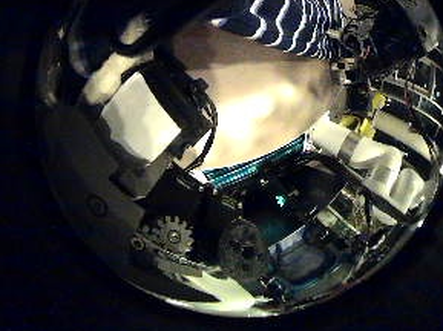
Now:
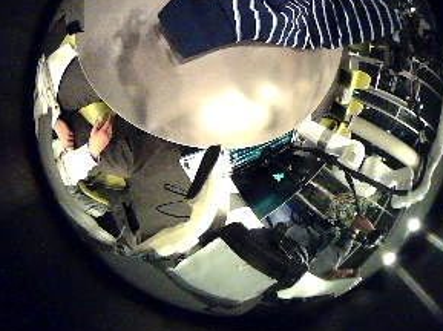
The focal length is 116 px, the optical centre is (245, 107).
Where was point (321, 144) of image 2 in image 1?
[342, 156]
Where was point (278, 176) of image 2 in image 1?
[281, 200]
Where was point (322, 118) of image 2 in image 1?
[343, 116]
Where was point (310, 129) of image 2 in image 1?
[329, 133]
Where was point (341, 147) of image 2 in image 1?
[369, 160]
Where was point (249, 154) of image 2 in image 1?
[238, 171]
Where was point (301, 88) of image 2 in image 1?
[303, 70]
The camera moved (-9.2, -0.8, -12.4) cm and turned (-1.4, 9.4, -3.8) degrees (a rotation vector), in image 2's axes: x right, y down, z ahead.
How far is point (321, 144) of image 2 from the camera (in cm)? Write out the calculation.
In image 1: (342, 156)
Lens distortion: too large to triangulate
Estimated depth ≈ 41.5 cm
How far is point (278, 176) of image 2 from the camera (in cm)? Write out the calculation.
In image 1: (281, 200)
Lens distortion: too large to triangulate
Estimated depth ≈ 42.8 cm
